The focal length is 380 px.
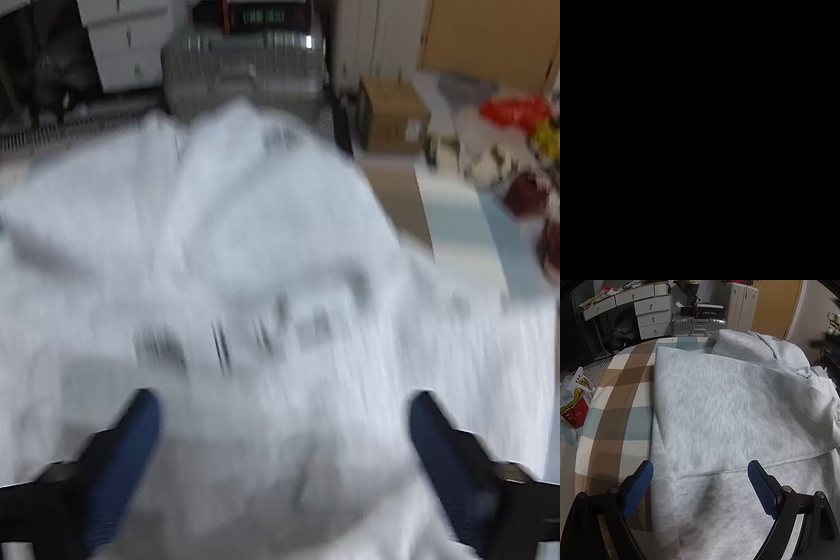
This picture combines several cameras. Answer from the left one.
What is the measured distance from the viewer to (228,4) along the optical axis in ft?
2.603

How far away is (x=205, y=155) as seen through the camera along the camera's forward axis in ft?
0.889

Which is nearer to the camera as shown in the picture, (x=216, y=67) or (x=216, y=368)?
(x=216, y=368)

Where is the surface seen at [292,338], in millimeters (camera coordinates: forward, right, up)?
(198, 6, -31)

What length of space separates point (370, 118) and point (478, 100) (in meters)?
0.774

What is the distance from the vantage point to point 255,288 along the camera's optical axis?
22.2 cm

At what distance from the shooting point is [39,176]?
0.810 feet

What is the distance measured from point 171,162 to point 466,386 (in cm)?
25.5

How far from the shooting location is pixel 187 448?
167mm

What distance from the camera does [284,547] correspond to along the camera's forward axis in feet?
0.481

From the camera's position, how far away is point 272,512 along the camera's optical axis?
155 mm

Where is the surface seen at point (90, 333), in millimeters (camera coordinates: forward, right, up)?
(205, -114, -31)

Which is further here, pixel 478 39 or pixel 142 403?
pixel 478 39

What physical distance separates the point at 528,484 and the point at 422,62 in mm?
1838

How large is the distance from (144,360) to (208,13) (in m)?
1.104

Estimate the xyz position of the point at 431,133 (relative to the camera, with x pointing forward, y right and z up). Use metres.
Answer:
(1.047, 0.471, 0.462)

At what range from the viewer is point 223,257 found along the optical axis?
230mm

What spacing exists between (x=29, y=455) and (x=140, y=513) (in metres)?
0.079

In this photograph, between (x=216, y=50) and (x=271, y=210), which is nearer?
(x=271, y=210)

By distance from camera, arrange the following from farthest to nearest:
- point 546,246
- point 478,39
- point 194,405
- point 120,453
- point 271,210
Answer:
point 478,39
point 546,246
point 271,210
point 194,405
point 120,453

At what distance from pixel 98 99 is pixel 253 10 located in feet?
2.704

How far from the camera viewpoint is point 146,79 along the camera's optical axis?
3.836ft

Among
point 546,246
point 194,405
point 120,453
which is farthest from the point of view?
point 546,246
